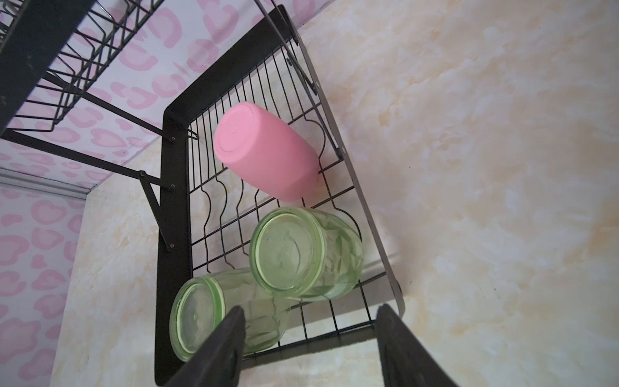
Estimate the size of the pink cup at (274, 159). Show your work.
Actual size ~ 12.0 cm
Edges: (221, 119), (312, 187)
Apparent size = sqrt((312 - 221)**2 + (187 - 119)**2) = 114 px
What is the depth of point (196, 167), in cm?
41.1
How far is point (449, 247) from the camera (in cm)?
20.8
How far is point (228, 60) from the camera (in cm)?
36.5
